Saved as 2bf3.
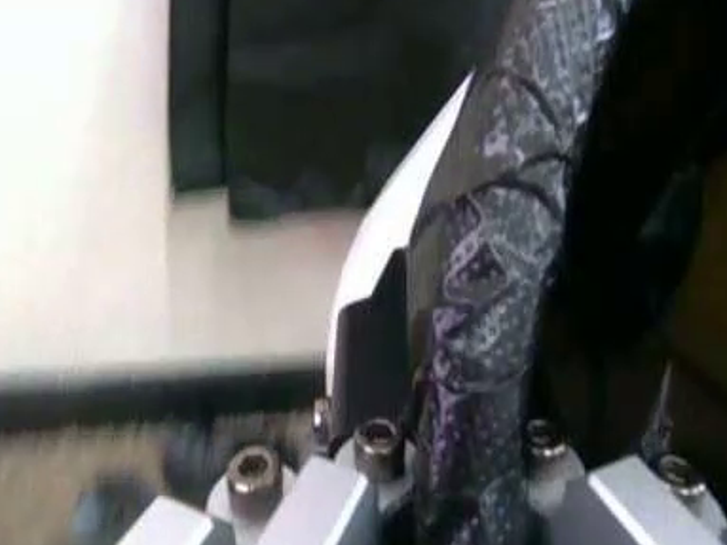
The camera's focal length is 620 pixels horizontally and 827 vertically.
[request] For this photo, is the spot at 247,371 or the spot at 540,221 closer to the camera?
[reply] spot at 540,221
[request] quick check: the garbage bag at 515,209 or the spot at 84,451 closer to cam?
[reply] garbage bag at 515,209
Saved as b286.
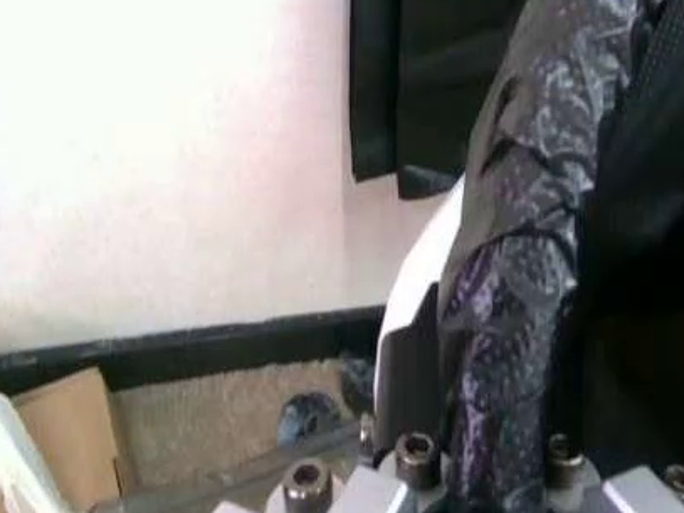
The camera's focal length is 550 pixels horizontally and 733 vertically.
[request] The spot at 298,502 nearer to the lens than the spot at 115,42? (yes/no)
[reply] yes
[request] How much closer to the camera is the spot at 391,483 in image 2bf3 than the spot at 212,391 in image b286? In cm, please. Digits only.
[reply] 43.6
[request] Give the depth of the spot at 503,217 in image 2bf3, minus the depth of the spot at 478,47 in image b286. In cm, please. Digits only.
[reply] -26.5
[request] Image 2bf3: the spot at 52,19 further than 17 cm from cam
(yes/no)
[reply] yes
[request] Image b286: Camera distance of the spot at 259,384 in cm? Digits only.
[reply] 53.8
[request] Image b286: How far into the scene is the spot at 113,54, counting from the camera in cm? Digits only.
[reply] 35.2
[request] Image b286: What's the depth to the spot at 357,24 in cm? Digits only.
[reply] 33.9
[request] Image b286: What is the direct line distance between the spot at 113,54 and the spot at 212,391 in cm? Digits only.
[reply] 25.8
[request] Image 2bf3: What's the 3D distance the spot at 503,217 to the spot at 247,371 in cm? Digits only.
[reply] 45.0
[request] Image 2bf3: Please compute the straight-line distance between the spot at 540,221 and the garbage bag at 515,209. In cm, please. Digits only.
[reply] 0.4
